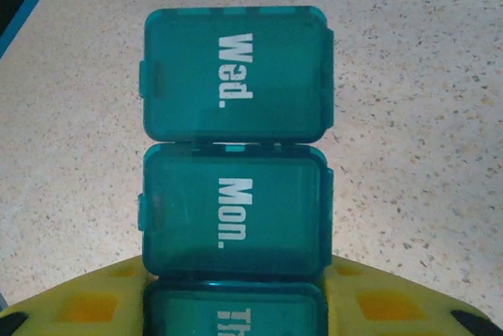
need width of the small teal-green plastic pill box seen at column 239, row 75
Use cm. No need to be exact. ~3 centimeters
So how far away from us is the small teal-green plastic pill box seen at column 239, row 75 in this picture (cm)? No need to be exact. ~7 centimeters
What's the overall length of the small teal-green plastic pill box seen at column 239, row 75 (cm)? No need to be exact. ~4 centimeters
